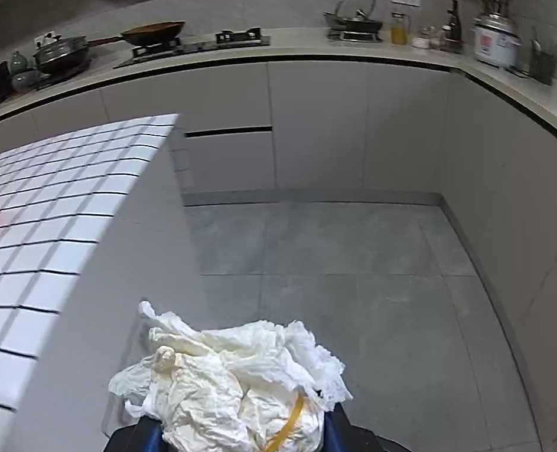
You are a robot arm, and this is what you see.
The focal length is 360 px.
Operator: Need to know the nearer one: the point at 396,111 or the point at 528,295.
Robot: The point at 528,295.
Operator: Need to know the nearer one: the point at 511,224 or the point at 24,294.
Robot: The point at 24,294.
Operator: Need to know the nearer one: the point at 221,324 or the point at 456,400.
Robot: The point at 456,400.
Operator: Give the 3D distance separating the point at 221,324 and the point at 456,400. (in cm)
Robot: 88.0 cm.
